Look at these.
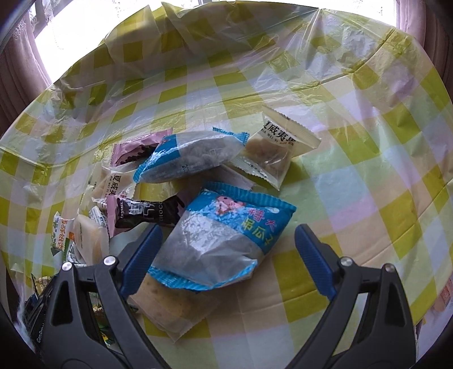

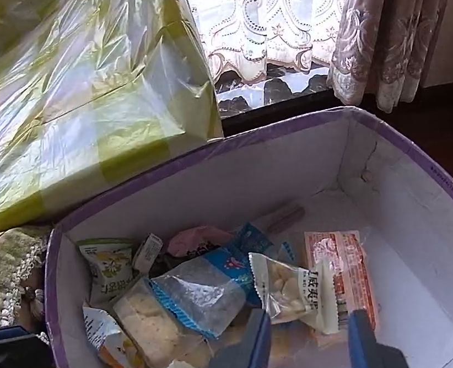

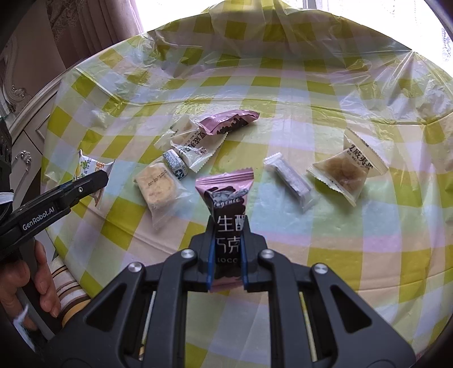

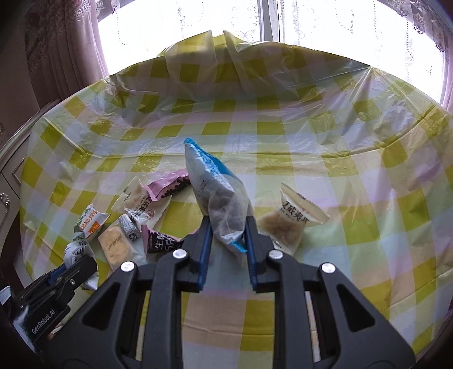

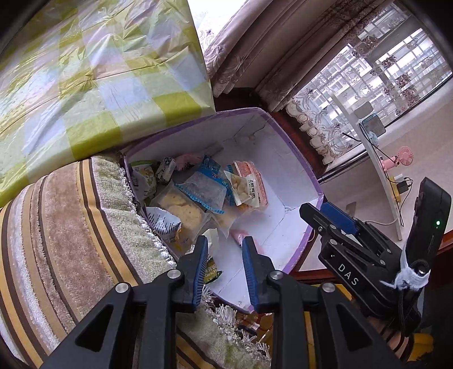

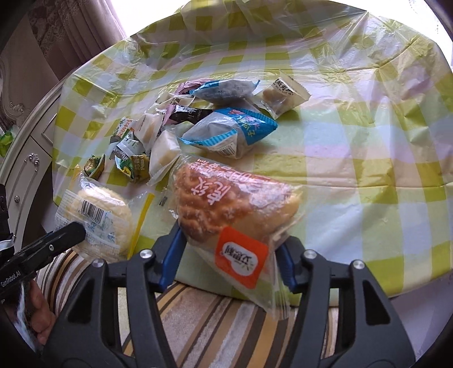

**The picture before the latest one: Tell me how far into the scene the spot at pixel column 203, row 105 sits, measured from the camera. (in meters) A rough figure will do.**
0.22m.

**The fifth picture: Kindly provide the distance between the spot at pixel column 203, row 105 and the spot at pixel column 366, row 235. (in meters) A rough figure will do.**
0.26m.

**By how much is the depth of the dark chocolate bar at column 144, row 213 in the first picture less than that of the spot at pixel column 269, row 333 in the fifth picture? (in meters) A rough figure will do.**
0.36m.

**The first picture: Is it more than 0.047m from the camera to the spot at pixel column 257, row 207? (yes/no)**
Yes.

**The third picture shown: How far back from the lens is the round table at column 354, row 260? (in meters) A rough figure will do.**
0.11m.

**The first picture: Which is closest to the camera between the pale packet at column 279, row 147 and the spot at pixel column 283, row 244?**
The spot at pixel column 283, row 244.

